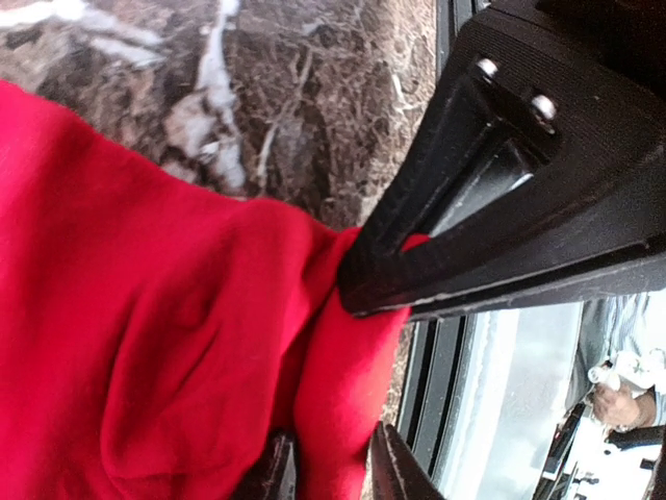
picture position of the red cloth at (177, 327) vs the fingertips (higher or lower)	higher
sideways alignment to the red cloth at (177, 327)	3.3 cm left
